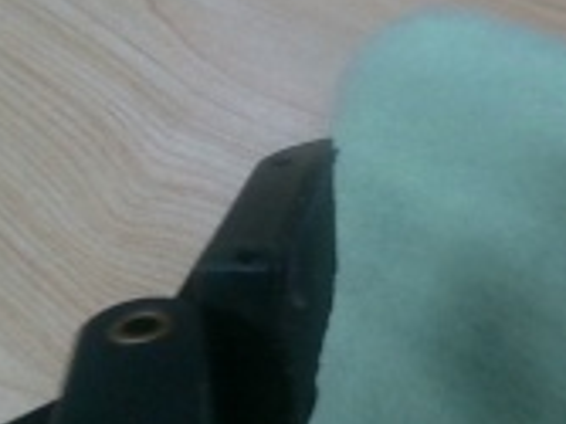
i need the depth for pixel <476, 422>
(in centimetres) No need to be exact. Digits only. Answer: 11
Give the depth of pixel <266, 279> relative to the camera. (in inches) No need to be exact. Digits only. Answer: 3
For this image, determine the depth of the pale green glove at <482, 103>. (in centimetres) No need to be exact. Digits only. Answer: 14
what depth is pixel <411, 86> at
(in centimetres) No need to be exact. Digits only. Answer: 15
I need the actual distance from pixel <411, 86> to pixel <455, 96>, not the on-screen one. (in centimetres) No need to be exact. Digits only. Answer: 1
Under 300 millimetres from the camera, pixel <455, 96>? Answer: Yes
